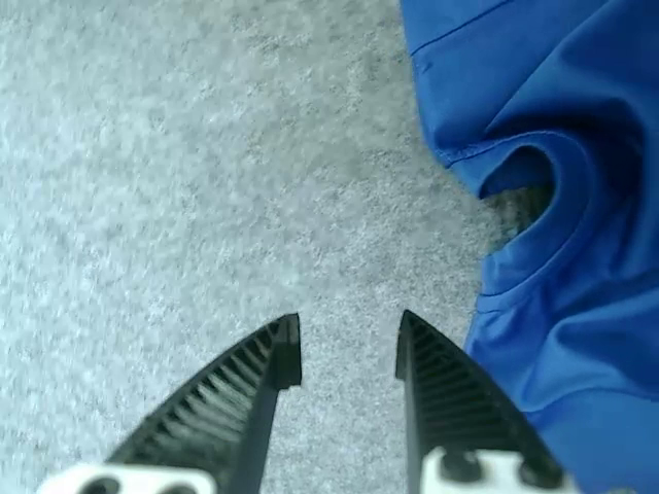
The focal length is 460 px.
### Find out if point (322, 313) is farther than 0.39 meters from the camera
(yes/no)
no

### how far is it point (563, 94) to point (328, 278)
Roughly 0.136 meters.

### Which is nearer to the camera, would you say: point (328, 278) or point (629, 196)?
Looks like point (629, 196).

